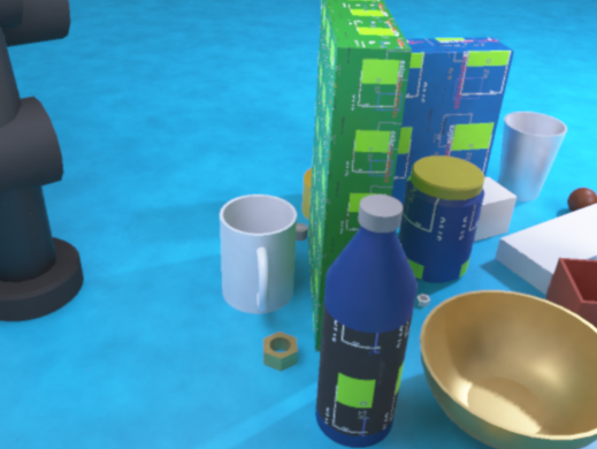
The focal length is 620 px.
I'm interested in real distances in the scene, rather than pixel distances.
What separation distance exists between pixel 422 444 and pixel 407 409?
0.04 m

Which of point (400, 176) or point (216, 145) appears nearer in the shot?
point (400, 176)

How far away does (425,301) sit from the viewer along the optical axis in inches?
26.60

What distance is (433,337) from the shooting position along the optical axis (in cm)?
57.3

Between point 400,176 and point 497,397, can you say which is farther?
point 400,176

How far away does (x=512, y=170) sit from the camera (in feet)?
2.83

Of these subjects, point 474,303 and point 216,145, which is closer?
point 474,303

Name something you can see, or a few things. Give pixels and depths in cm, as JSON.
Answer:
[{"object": "mug", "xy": [257, 252], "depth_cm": 60.8}, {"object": "nut", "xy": [280, 357], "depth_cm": 58.2}, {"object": "box", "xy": [352, 122], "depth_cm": 48.0}, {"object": "cup", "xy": [528, 152], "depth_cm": 83.2}]

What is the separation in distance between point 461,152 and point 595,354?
35.1 cm

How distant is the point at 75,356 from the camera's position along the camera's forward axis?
1.960 feet

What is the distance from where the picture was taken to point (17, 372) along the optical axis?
57.8cm

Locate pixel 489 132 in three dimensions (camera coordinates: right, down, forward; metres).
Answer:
(0.255, -0.122, 0.821)

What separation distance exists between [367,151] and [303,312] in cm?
23.3

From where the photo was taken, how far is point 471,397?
56.6cm

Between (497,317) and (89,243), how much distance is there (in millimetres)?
478

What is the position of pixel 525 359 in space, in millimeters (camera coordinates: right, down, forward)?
(219, 130, 595)

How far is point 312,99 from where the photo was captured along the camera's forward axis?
1.18m

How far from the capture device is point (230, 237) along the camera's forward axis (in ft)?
2.02
